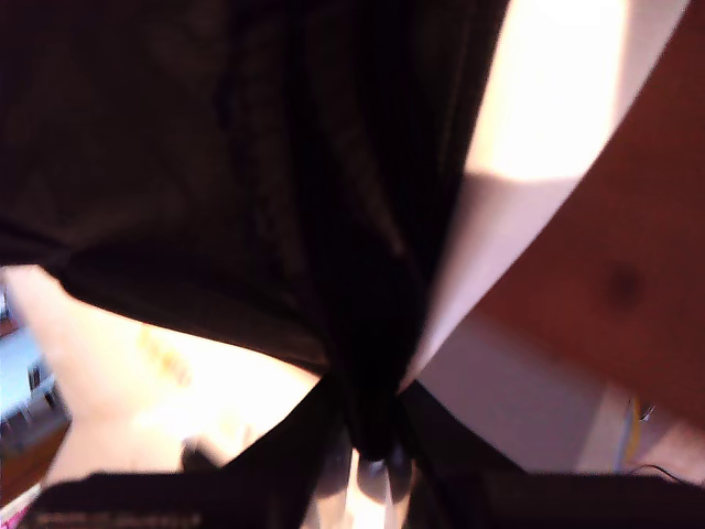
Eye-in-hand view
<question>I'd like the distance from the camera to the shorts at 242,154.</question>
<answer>~19 cm.</answer>
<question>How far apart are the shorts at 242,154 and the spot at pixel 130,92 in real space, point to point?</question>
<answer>~5 cm.</answer>
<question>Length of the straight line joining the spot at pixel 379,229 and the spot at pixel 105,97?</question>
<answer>~13 cm.</answer>
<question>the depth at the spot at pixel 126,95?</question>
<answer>~20 cm.</answer>
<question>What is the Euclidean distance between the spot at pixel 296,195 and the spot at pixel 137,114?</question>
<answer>~8 cm.</answer>
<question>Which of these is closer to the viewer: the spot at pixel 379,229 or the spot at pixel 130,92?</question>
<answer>The spot at pixel 379,229.</answer>
